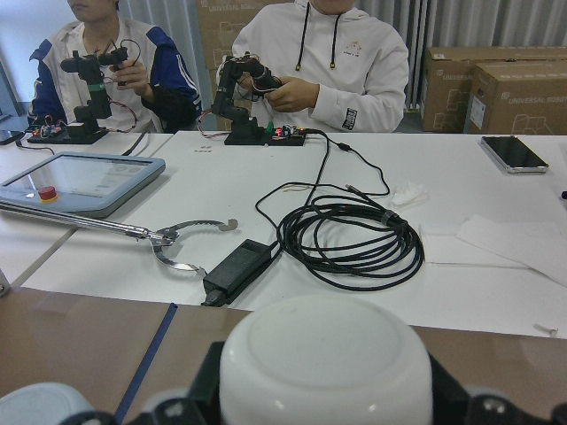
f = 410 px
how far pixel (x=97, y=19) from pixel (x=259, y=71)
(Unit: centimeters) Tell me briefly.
Taking depth into account, pixel (x=97, y=19) and pixel (x=259, y=71) are 63.4 cm apart.
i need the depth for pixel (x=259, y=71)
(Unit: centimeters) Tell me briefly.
The z-distance from the camera to pixel (x=259, y=71) is 109.1 cm.
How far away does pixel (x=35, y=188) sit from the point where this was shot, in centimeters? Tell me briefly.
In this image, the depth of pixel (x=35, y=188) is roughly 81.7 cm.
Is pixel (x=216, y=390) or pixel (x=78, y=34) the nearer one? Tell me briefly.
Of pixel (x=216, y=390) and pixel (x=78, y=34), the lower depth value goes to pixel (x=216, y=390).
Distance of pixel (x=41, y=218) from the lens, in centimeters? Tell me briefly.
Along the camera's viewing axis, pixel (x=41, y=218) is 72.6 cm out.
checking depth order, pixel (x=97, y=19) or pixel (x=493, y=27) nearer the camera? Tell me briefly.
Of pixel (x=97, y=19) and pixel (x=493, y=27), the one in front from the camera's view is pixel (x=97, y=19).
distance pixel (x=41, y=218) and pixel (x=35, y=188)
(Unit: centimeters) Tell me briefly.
Measured point to point, pixel (x=41, y=218) and pixel (x=35, y=188) are 12.6 cm apart.
